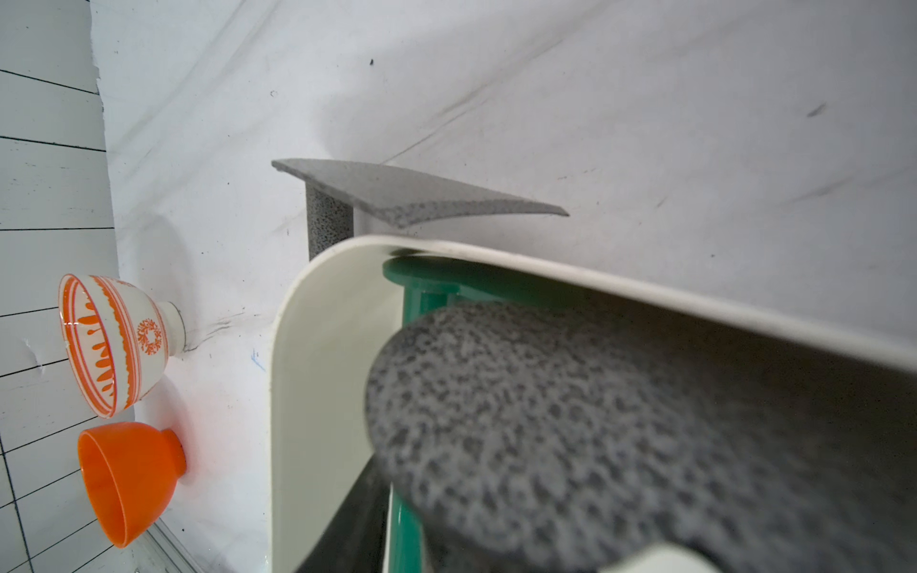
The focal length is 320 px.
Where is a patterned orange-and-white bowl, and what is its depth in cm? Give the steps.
Location: (122, 331)
Opposite edges: (109, 277), (139, 397)
Size in pixels = sqrt((139 - 109)^2 + (397 - 277)^2) = 124 px
Physical size: about 9.4 cm
Distance from the camera = focal length * physical size / size in pixels = 320 * 9.4 / 124 = 24.3 cm
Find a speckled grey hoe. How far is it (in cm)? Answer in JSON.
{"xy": [539, 478], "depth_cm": 5.1}
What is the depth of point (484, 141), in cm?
14.0
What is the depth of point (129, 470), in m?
0.292
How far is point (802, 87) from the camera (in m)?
0.093
